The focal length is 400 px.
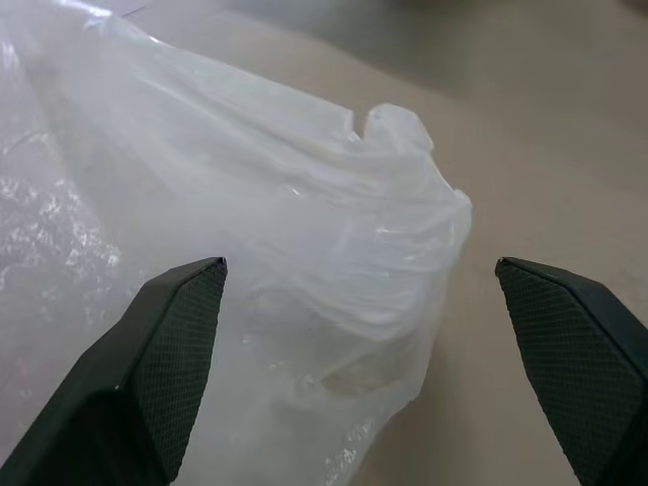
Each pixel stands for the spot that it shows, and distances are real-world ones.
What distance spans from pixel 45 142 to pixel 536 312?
174 millimetres

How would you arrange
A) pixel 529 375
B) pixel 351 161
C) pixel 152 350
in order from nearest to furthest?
pixel 152 350, pixel 529 375, pixel 351 161

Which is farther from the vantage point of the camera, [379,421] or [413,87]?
[413,87]

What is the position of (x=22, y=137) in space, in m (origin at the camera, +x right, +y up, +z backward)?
(-0.115, 0.041, -0.152)

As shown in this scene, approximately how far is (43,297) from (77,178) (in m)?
0.05

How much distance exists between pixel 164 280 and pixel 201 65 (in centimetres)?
14.2

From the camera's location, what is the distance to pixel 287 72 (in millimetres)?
185

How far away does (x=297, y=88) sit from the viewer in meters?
0.18

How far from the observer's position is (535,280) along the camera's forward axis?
85 mm

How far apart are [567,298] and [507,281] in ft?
0.08

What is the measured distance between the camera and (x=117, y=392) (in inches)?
2.15

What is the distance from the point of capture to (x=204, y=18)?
0.700 feet

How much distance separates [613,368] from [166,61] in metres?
0.20

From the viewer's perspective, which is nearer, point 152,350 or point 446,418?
point 152,350

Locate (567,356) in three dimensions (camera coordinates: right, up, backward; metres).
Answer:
(0.044, -0.021, -0.072)

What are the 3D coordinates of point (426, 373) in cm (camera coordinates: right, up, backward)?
(2.6, -3.3, -10.1)

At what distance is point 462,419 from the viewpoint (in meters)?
0.10

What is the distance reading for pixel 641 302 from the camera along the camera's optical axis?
0.12 meters

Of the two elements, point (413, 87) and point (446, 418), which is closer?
point (446, 418)

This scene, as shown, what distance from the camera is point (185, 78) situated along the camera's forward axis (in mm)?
176

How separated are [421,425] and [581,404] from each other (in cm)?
3.9

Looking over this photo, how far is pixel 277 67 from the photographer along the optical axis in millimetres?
187

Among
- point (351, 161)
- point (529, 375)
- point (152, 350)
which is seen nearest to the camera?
point (152, 350)
